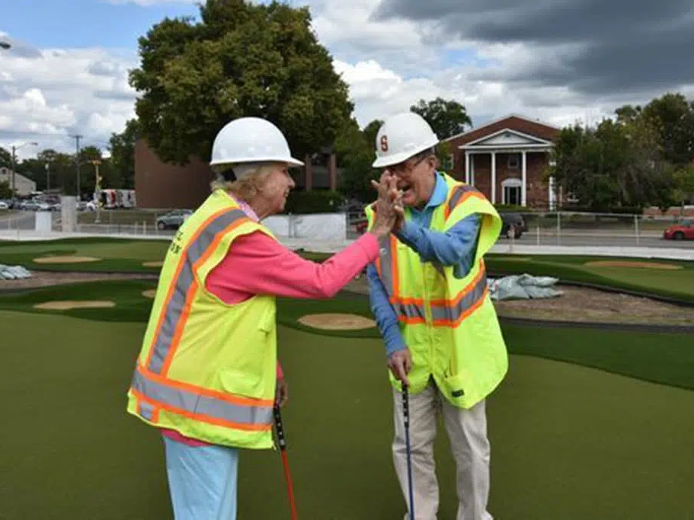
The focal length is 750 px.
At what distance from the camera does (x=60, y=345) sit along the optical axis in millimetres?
8389

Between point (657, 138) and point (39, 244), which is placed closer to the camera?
point (39, 244)

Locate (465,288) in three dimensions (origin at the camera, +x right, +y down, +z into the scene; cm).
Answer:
(52, 12, 328)

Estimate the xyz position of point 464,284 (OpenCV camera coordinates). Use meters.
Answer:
(0.51, 0.11, 3.28)

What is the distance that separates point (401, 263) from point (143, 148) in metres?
55.0

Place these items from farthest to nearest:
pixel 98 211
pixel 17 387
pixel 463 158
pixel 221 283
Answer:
pixel 463 158 → pixel 98 211 → pixel 17 387 → pixel 221 283

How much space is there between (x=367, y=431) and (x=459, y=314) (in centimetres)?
214

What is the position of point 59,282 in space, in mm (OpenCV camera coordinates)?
(-6225, 494, 16386)

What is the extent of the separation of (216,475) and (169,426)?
228mm

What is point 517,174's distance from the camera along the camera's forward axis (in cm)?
5558

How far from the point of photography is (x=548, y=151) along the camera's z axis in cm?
5265

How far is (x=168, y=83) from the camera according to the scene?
34691 millimetres

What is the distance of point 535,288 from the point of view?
43.8 ft

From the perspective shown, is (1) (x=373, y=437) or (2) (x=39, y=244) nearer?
(1) (x=373, y=437)

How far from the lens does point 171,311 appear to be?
252 centimetres

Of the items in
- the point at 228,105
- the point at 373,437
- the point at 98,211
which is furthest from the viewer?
the point at 98,211

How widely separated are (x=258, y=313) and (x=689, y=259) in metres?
20.9

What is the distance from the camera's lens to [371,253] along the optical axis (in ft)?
8.97

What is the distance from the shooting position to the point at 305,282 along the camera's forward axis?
8.30 ft

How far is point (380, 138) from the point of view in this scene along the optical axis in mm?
3388

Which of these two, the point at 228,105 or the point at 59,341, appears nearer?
the point at 59,341

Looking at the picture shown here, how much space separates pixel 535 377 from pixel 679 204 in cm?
4672

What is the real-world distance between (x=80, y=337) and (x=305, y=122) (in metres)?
27.5
